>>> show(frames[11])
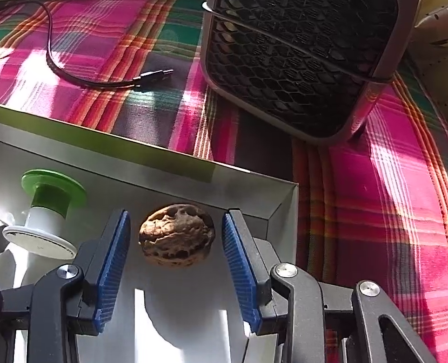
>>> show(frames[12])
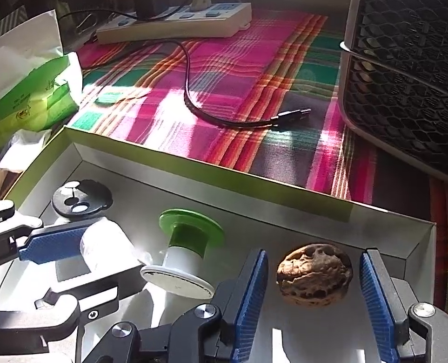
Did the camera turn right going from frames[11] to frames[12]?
no
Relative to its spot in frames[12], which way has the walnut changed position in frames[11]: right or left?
left
